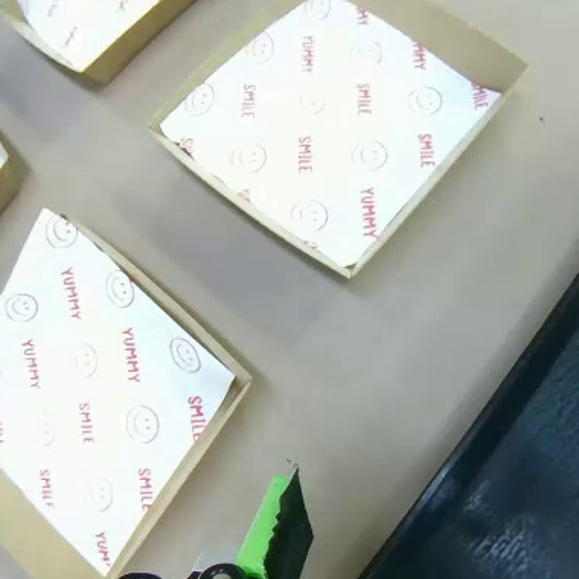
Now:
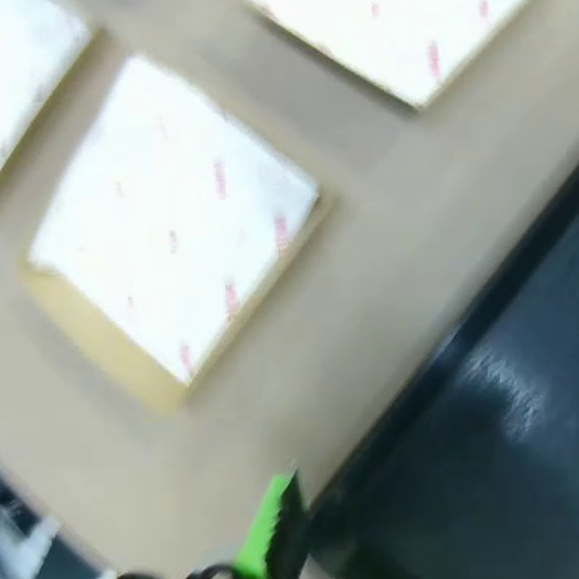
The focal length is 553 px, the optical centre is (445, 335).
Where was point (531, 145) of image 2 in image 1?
[482, 310]
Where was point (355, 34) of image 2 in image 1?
[282, 181]
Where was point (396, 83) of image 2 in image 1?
[327, 240]
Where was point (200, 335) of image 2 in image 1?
[117, 526]
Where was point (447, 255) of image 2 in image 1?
[387, 444]
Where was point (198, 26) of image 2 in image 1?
[115, 169]
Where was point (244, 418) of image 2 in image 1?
out of view
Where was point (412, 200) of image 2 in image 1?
[345, 381]
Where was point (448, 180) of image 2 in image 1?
[387, 356]
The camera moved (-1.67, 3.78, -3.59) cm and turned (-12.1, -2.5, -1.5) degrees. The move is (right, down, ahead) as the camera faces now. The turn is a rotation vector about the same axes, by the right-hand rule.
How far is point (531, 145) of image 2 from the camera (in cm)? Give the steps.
Match in image 1: (482, 310)
Lens distortion: too large to triangulate
Depth ≈ 28.7 cm
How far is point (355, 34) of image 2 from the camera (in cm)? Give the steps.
Match in image 1: (282, 181)
Lens distortion: too large to triangulate
Depth ≈ 27.6 cm
